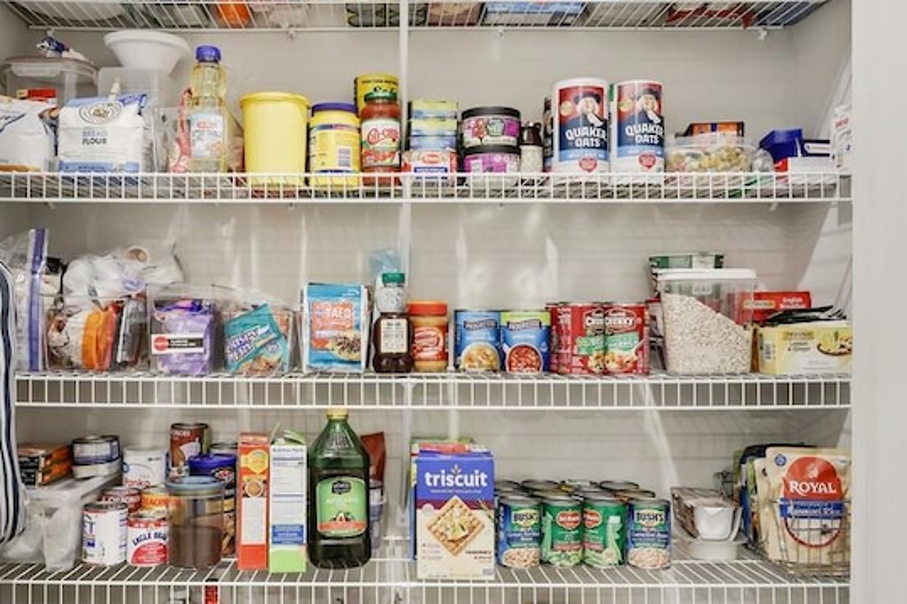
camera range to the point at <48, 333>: 194.2cm
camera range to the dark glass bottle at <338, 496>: 194.6cm
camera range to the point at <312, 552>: 197.6cm
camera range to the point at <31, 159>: 192.2cm
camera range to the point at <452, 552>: 191.3cm
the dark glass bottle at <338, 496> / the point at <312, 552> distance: 12.3cm
